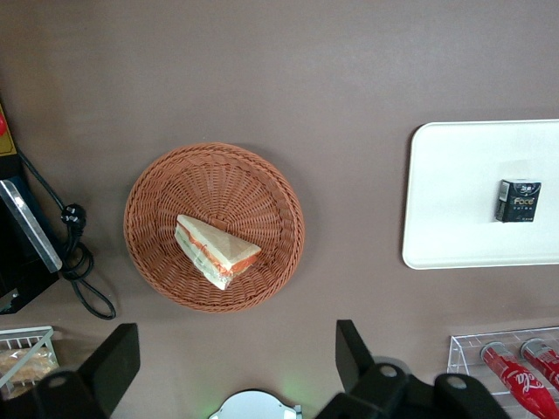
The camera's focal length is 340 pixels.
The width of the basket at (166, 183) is 292 mm.
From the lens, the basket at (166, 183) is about 565 mm away.
